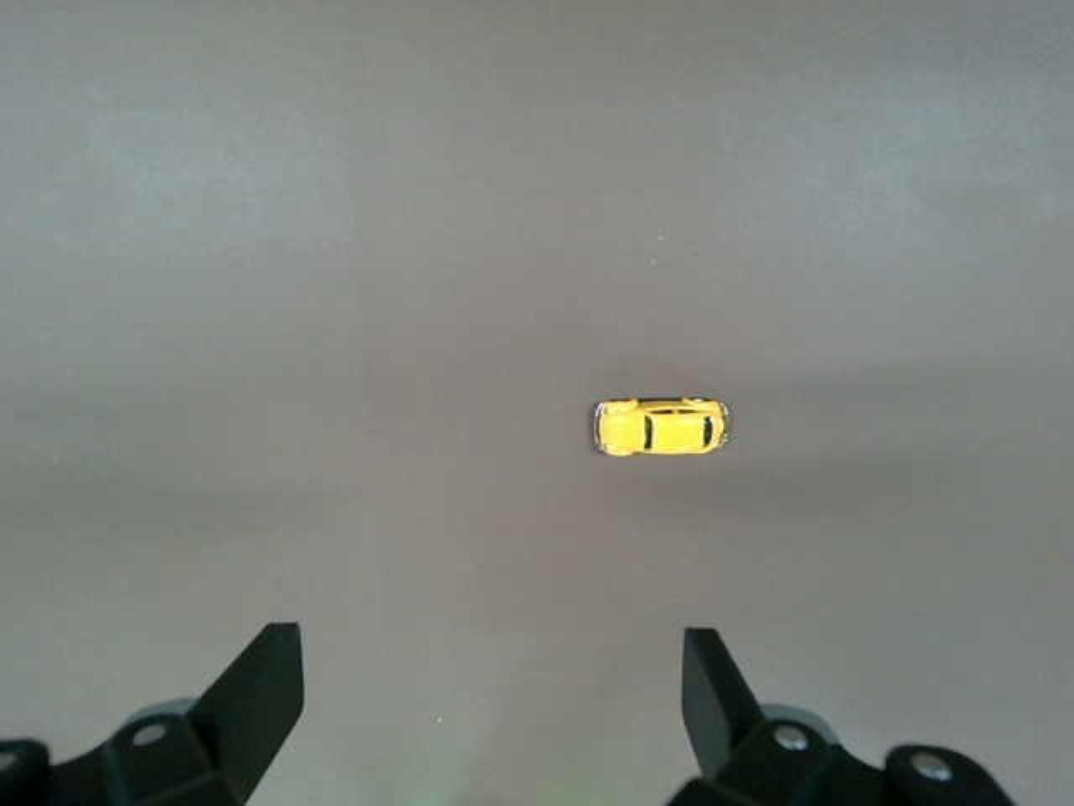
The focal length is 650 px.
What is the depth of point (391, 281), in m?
0.533
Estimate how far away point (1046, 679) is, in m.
0.626
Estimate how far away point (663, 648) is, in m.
0.616
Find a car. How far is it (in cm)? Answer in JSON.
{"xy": [660, 427], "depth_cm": 53.1}
